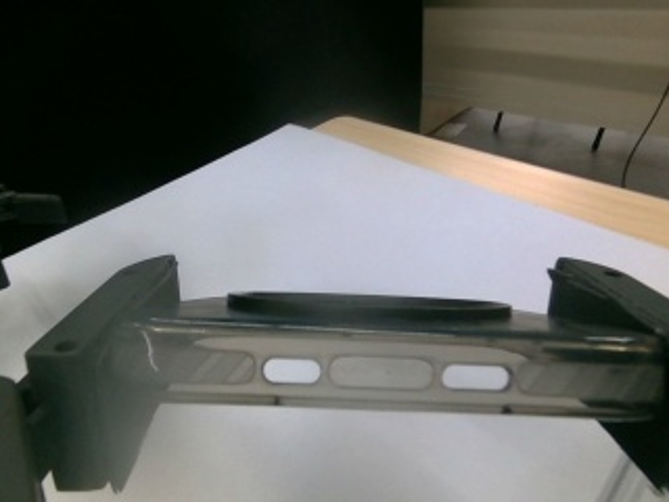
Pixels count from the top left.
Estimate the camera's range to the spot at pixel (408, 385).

6.9 centimetres

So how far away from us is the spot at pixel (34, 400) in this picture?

6.6 centimetres

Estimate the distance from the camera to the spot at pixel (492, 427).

26.8 centimetres

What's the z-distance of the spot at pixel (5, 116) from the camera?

77.4 centimetres

